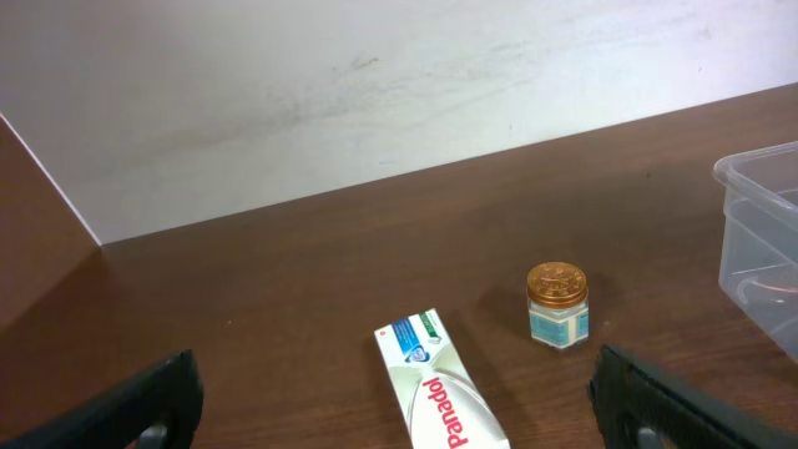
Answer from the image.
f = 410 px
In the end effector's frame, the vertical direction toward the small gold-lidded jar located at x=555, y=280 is down.
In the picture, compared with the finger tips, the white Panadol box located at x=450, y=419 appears lower.
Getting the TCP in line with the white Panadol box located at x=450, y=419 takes 30 millimeters right and 131 millimeters down.
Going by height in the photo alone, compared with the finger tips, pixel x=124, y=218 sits higher.
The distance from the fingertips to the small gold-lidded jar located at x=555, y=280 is 212 millimeters.
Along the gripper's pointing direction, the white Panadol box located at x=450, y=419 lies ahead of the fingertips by 90 millimeters.
